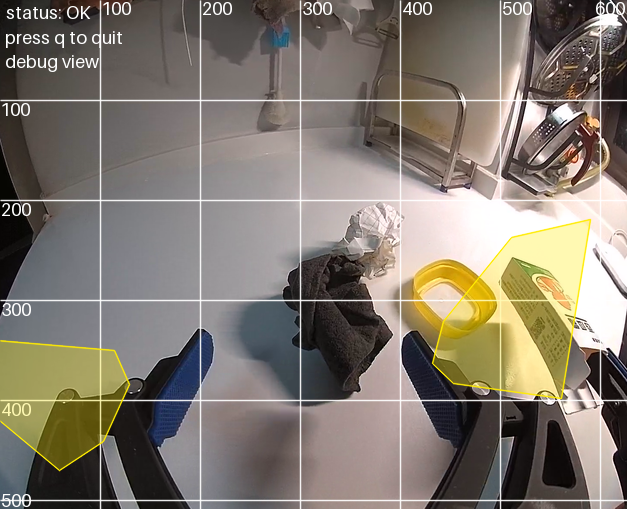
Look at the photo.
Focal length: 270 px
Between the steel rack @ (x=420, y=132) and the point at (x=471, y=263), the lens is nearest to the point at (x=471, y=263).
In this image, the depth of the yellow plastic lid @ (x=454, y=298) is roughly 211 mm.
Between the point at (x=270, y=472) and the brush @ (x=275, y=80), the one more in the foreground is the point at (x=270, y=472).
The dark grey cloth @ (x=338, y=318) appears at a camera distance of 145 mm.
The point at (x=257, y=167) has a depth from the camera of 405 mm.
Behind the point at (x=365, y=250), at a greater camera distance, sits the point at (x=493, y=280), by 42 mm.
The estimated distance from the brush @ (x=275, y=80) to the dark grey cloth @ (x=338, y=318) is 417 mm.
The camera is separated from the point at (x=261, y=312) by 195 mm.
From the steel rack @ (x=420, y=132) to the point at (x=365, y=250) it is 316 mm.
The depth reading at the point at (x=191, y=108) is 353 mm.
